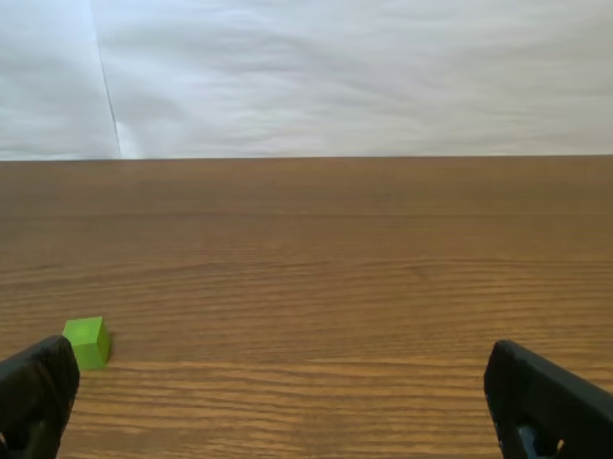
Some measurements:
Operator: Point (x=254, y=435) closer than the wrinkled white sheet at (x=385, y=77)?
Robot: yes
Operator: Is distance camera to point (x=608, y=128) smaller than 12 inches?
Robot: no
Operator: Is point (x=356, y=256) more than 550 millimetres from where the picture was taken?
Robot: no
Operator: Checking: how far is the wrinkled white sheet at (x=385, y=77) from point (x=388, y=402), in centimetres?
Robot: 43.8 centimetres
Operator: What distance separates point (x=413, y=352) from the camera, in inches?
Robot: 12.6 inches
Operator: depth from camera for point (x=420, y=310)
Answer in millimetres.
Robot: 360 millimetres
